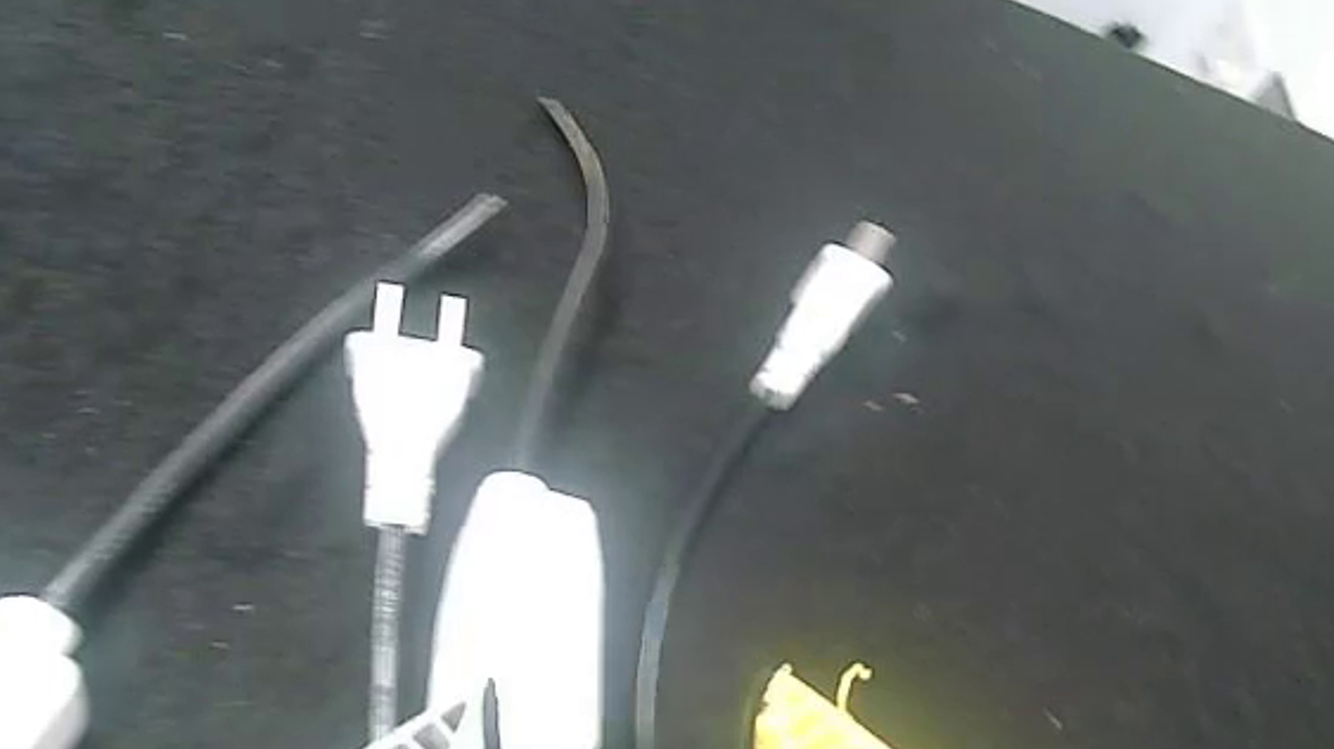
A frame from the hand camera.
Edge to edge, how wide is the slim white connector located at (825,318)? Give it in millimetres.
Approximately 17mm

Tell me which of the two-prong plug located at (411,408) and the slim white connector located at (825,318) is more distant from the lens.
The slim white connector

distance from the two-prong plug located at (411,408) to the tabletop located at (152,100)? Give it in millimetres.
Approximately 99mm

